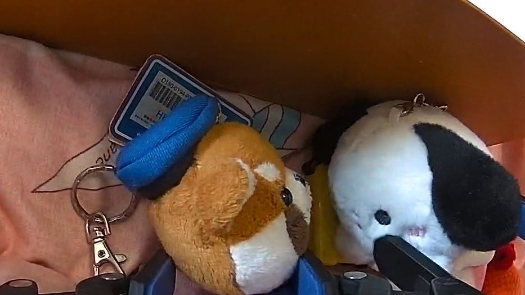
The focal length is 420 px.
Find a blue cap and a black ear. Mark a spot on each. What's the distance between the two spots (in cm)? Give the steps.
Blue cap: at (163, 144), depth ≈ 13.0 cm
Black ear: at (475, 197), depth ≈ 12.9 cm
Offset in the image plane ≈ 10.8 cm
Depth offset = 13.0 - 12.9 = 0.1 cm
Straight-line distance = √(offset in the image plane² + depth offset²) = √(10.8² + 0.1²) = 10.8 cm
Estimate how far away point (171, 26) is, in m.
0.147
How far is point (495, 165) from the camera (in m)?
0.133
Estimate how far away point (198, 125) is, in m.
0.135
